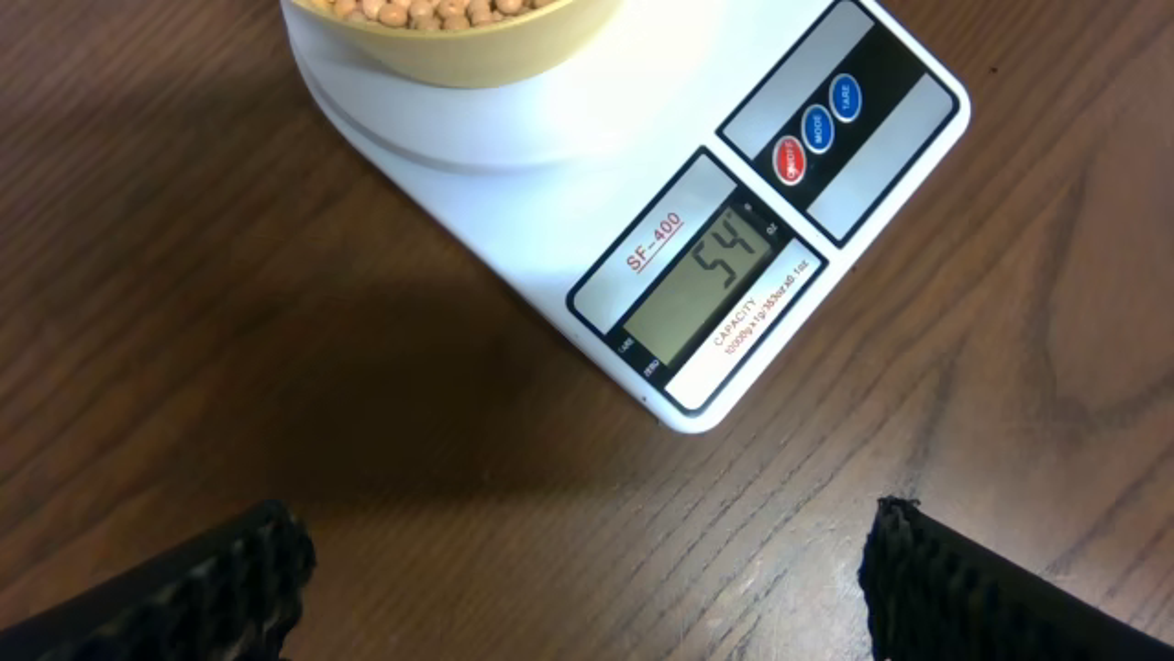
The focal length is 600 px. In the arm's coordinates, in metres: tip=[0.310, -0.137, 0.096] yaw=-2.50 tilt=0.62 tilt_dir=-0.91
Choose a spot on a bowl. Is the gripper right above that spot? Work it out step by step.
Bowl: at (490, 56)
Spot straight below the gripper: (593, 485)
Error right in the picture ~ -0.025 m
Error up in the picture ~ 0.110 m
Picture right, in the arm's axes = (cos(yaw), sin(yaw)) = (cos(-2.50), sin(-2.50)) = (-0.801, -0.598)
Picture up, in the arm's axes = (-sin(yaw), cos(yaw)) = (0.598, -0.801)
Move = error right * picture right + error up * picture up = -0.025 * (-0.801, -0.598) + 0.110 * (0.598, -0.801) = (0.086, -0.073) m
Goal = tip + move = (0.310, -0.137) + (0.086, -0.073) = (0.396, -0.210) m
Distance to move = sqrt(0.086**2 + (-0.073)**2) = 0.113 m
Lined up (within 0.02 m)? 0.113 >= 0.02, so no
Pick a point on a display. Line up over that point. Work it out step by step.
Display: at (727, 254)
Spot straight below the gripper: (593, 485)
Error right in the picture ~ 0.042 m
Error up in the picture ~ 0.072 m
Picture right, in the arm's axes = (cos(yaw), sin(yaw)) = (cos(-2.50), sin(-2.50)) = (-0.801, -0.598)
Picture up, in the arm's axes = (-sin(yaw), cos(yaw)) = (0.598, -0.801)
Move = error right * picture right + error up * picture up = 0.042 * (-0.801, -0.598) + 0.072 * (0.598, -0.801) = (0.009, -0.083) m
Goal = tip + move = (0.310, -0.137) + (0.009, -0.083) = (0.319, -0.220) m
Distance to move = sqrt(0.009**2 + (-0.083)**2) = 0.083 m
Lined up to begin with (within 0.02 m)? 0.083 >= 0.02, so no
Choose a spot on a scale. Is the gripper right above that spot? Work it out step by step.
Scale: at (670, 182)
Spot straight below the gripper: (593, 485)
Error right in the picture ~ 0.023 m
Error up in the picture ~ 0.095 m
Picture right, in the arm's axes = (cos(yaw), sin(yaw)) = (cos(-2.50), sin(-2.50)) = (-0.801, -0.598)
Picture up, in the arm's axes = (-sin(yaw), cos(yaw)) = (0.598, -0.801)
Move = error right * picture right + error up * picture up = 0.023 * (-0.801, -0.598) + 0.095 * (0.598, -0.801) = (0.038, -0.090) m
Goal = tip + move = (0.310, -0.137) + (0.038, -0.090) = (0.348, -0.227) m
Distance to move = sqrt(0.038**2 + (-0.090)**2) = 0.098 m
Lined up (within 0.02 m)? 0.098 >= 0.02, so no
